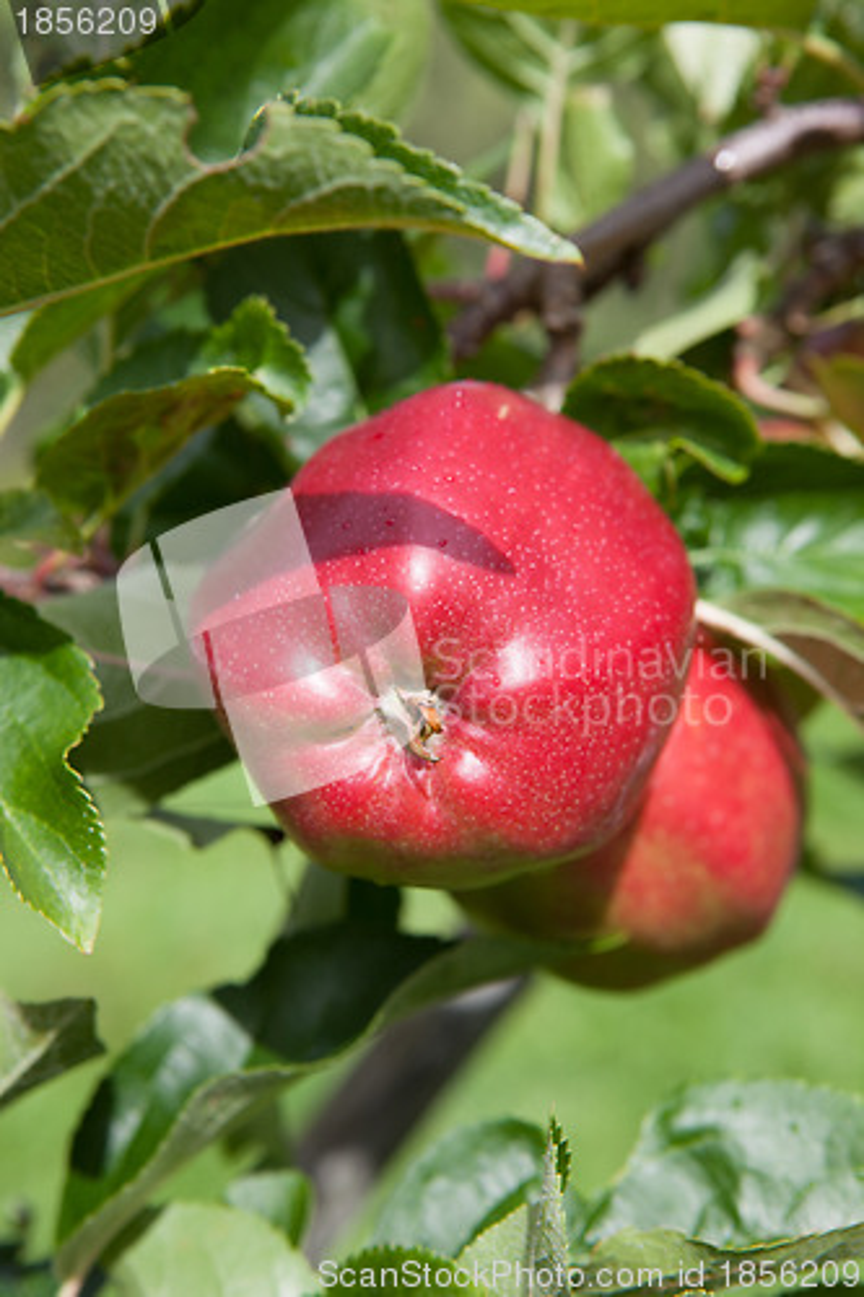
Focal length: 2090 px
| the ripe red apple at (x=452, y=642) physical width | 6.9cm. |
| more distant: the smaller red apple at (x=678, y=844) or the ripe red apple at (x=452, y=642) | The smaller red apple. |
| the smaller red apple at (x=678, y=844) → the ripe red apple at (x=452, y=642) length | 8.1cm. |
